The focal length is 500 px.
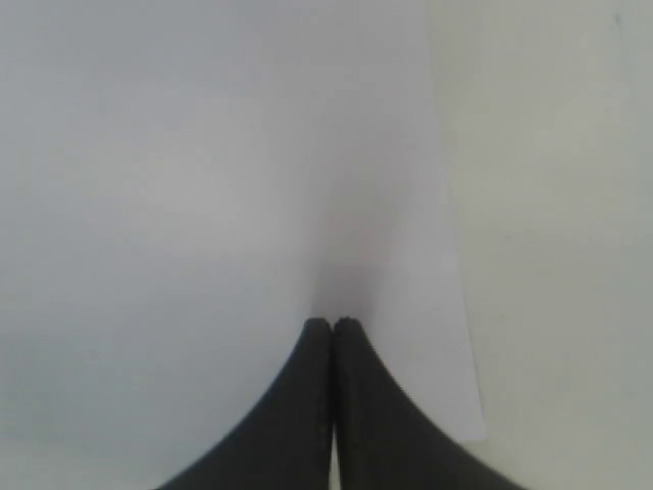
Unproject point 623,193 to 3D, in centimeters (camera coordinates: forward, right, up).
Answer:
(14.2, 8.4, 0.8)

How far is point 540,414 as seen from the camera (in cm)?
13.1

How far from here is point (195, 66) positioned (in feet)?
0.45

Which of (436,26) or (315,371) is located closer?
(315,371)

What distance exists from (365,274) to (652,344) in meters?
0.08

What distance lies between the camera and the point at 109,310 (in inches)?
4.96

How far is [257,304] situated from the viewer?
129mm

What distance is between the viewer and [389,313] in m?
0.13

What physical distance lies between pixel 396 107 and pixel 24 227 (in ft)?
0.33

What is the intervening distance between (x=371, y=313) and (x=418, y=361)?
1.7 centimetres

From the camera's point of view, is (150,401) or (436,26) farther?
(436,26)

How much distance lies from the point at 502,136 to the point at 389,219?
0.134 ft

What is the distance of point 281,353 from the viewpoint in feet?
0.42

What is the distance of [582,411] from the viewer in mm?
132

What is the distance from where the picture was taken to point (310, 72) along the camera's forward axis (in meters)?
0.14

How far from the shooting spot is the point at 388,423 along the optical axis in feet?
0.24

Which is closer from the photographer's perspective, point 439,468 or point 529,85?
point 439,468

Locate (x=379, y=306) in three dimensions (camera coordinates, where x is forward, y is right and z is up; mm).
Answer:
(131, 14, -22)

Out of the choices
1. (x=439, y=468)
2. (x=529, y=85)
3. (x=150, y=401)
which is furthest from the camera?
(x=529, y=85)

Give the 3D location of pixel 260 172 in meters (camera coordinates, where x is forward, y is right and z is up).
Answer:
(0.134, -0.017, 0.013)

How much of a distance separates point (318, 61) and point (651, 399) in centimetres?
12.7

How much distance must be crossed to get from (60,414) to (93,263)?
3.7cm

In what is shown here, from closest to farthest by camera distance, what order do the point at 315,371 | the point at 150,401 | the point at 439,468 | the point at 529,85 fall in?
the point at 439,468 < the point at 315,371 < the point at 150,401 < the point at 529,85
